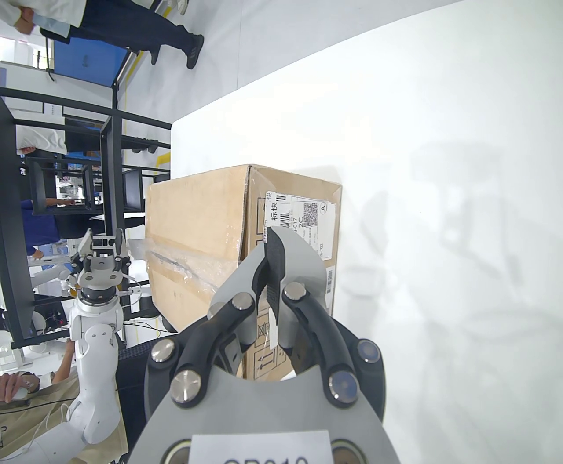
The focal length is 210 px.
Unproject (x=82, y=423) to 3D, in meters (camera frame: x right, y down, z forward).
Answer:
(-0.423, 0.411, 0.423)

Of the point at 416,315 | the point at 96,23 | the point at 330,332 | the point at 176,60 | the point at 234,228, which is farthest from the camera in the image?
the point at 176,60

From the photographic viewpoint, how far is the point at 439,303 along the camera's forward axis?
0.727 feet

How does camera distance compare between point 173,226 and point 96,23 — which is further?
point 96,23

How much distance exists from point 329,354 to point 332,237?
22.5cm

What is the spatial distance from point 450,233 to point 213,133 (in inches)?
19.89

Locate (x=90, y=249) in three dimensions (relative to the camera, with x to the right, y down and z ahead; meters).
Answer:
(-0.384, 0.032, 0.428)

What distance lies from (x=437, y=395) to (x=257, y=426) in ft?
0.96

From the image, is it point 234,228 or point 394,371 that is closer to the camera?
point 234,228

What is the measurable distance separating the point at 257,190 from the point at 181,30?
69.83 inches

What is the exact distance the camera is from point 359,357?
0.07 metres

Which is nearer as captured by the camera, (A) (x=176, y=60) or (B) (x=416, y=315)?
(B) (x=416, y=315)

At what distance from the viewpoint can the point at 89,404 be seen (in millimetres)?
426

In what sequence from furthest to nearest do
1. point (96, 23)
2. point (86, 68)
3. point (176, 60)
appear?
point (86, 68)
point (176, 60)
point (96, 23)

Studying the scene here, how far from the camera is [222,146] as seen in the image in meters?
0.48

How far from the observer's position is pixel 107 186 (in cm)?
88.4

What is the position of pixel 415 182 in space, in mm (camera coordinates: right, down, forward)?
(154, -57, 228)

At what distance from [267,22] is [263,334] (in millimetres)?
1398

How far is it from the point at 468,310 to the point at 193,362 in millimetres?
262

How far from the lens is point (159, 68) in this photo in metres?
1.83

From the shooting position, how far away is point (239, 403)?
53mm

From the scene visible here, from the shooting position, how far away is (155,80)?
6.183ft

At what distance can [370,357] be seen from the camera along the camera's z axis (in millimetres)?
66
